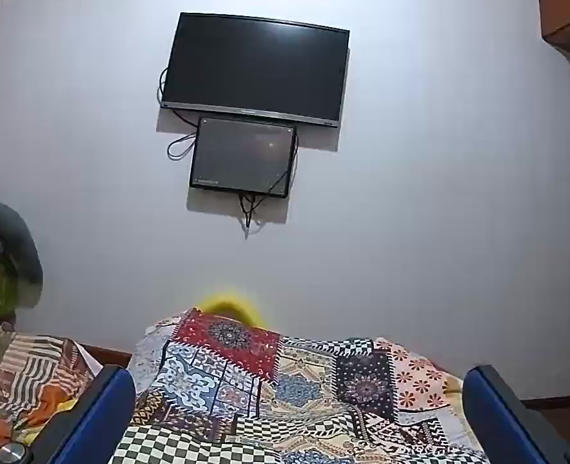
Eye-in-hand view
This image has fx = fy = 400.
Tell me the distance between the camera and point 359,198.
a) 0.40 metres
b) 3.29 metres
c) 0.81 metres
d) 1.64 metres

d

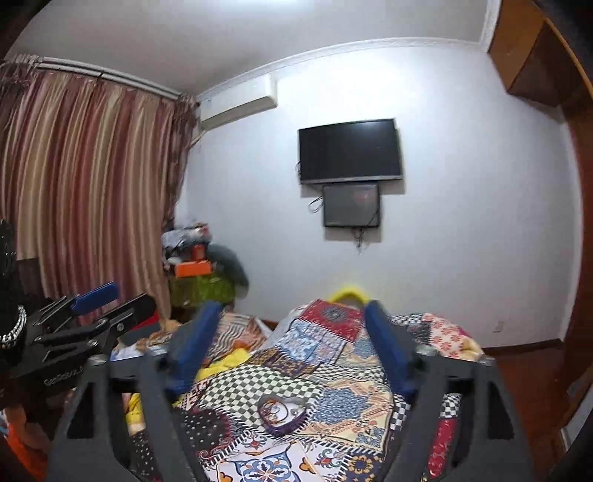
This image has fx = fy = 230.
Tell me the distance between the camera and point 245,301.
a) 3.83 metres
b) 2.01 metres

b

